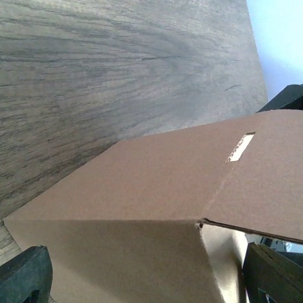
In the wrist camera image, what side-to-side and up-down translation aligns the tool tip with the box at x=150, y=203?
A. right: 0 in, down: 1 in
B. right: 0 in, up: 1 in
B

